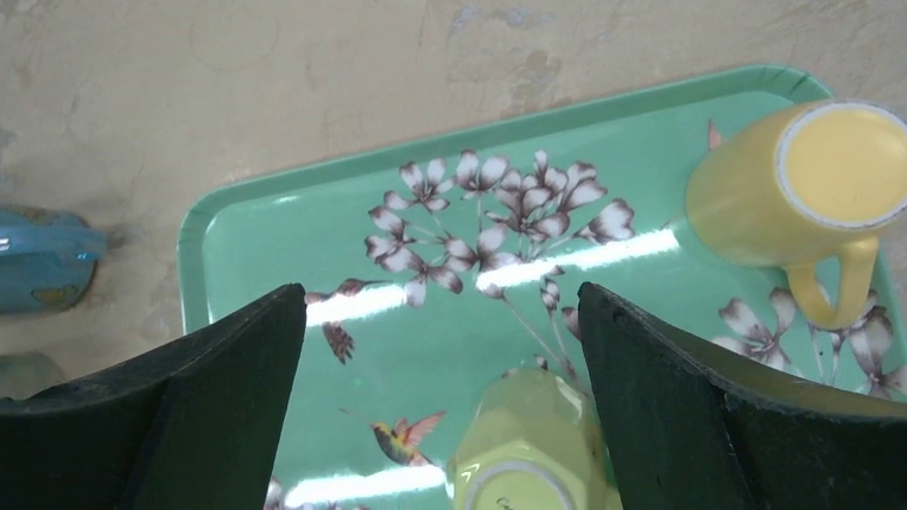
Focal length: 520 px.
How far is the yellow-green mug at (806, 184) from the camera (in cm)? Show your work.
Physical size ≈ 7.4 cm
Edges: (737, 134), (878, 237)
Size in pixels = √((878 - 737)² + (237 - 134)²) = 175 px
Depth = focal length · physical size / size in pixels = 520 · 7.4 / 175 = 22.0 cm
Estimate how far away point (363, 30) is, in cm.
38.3
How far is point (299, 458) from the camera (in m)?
0.362
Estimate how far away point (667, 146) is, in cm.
32.5
